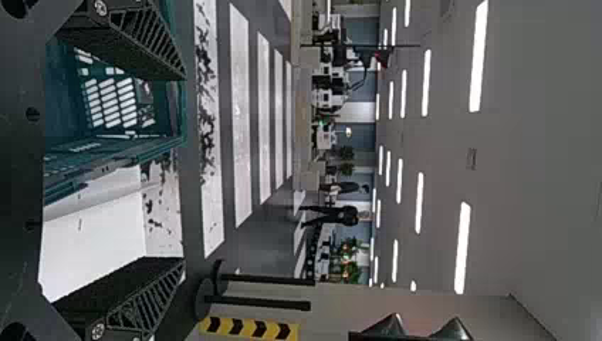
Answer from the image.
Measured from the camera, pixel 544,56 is 2.49 meters away.
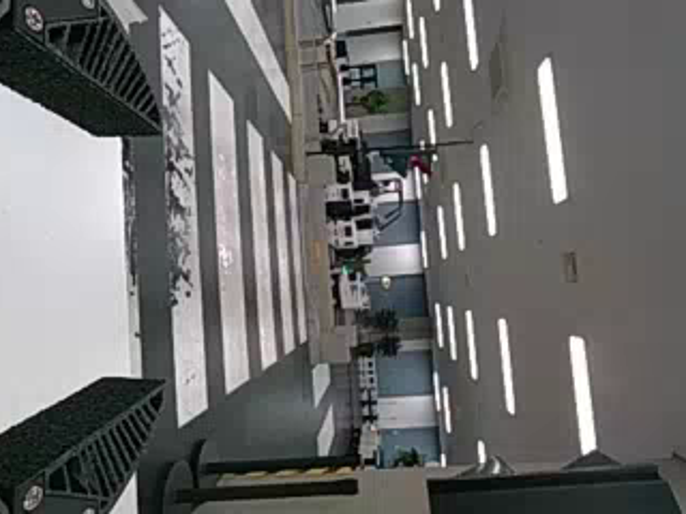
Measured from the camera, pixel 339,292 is 9.34 meters away.
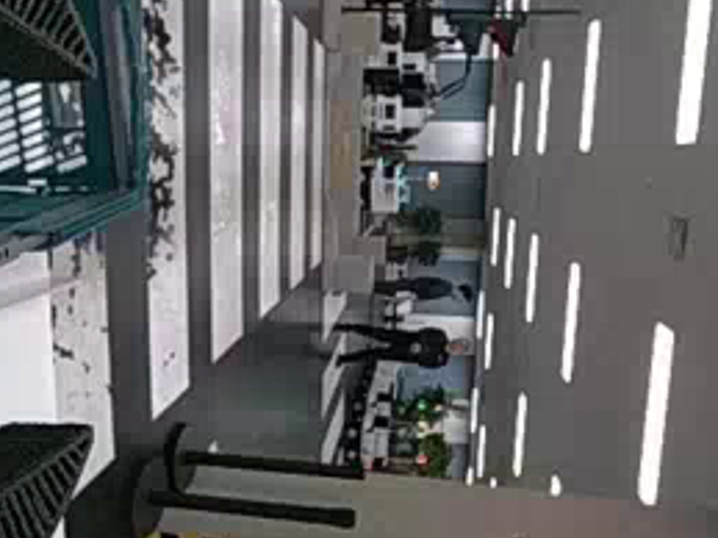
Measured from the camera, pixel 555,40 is 7.89 meters away.
